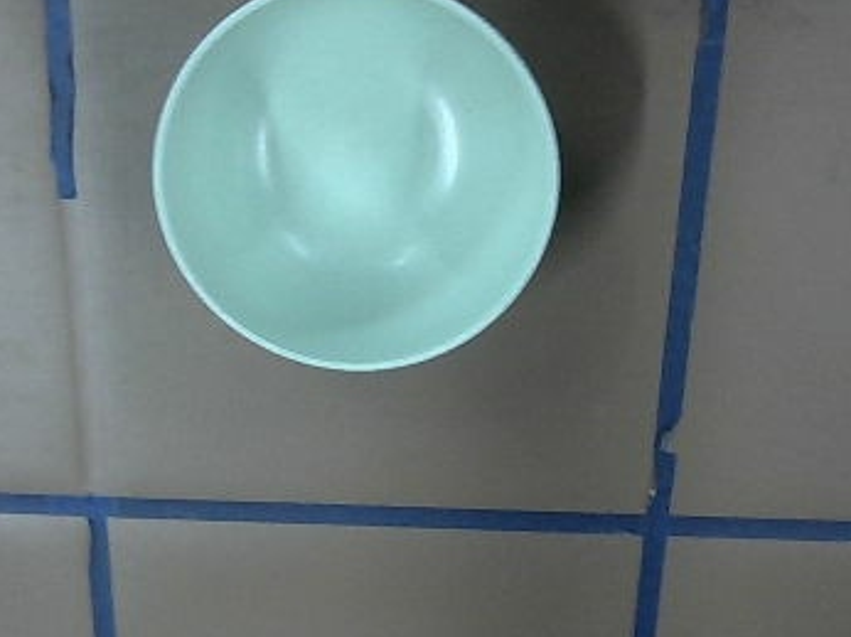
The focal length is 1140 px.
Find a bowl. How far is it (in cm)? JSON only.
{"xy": [360, 148], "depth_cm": 42.1}
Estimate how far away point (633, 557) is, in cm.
47.9
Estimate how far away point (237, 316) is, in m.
0.40
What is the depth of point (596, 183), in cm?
42.5
